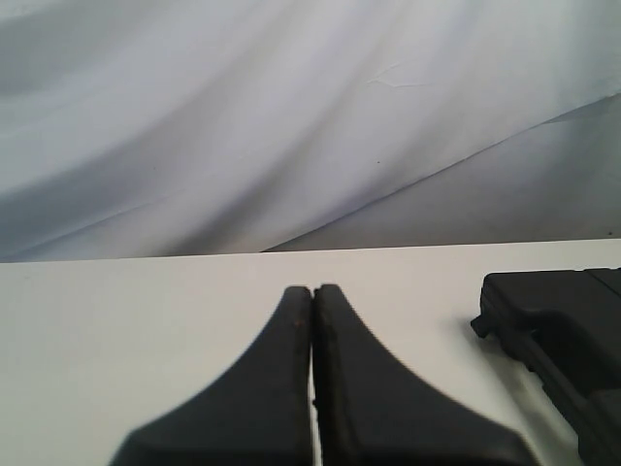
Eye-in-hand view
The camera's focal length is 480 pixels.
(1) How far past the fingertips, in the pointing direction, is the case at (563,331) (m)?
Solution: 0.27 m
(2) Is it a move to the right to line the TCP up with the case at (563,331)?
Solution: yes
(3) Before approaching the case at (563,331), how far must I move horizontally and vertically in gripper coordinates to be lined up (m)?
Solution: 0.23 m right, then 0.18 m down
